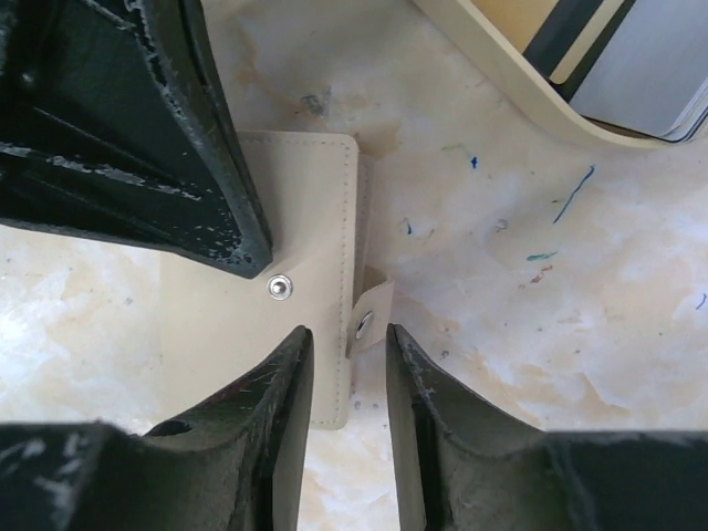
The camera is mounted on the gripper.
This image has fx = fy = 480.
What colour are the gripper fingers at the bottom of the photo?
The gripper fingers are black.
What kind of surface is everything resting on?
A marbled, pen-marked tabletop.
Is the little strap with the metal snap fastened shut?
No, the strap is sticking out unfastened.
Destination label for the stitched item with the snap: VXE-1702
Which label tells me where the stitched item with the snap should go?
It should go to the place labelled VXE-1702.
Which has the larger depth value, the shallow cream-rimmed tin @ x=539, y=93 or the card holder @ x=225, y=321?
the card holder
